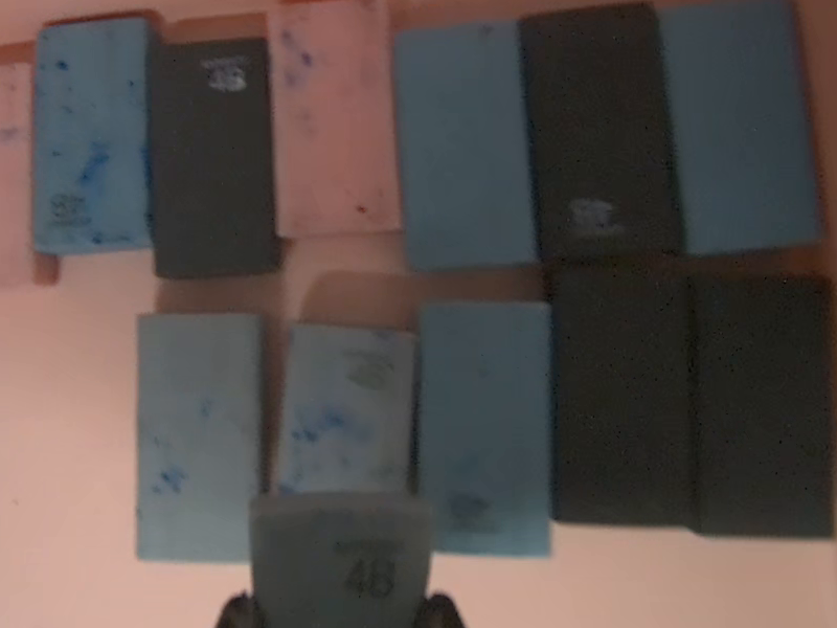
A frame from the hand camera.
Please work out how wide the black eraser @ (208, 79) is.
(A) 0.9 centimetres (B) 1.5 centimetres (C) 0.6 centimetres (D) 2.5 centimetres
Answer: D
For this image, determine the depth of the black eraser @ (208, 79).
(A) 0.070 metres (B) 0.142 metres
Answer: B
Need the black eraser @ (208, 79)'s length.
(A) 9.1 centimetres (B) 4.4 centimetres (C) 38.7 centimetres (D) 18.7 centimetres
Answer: B
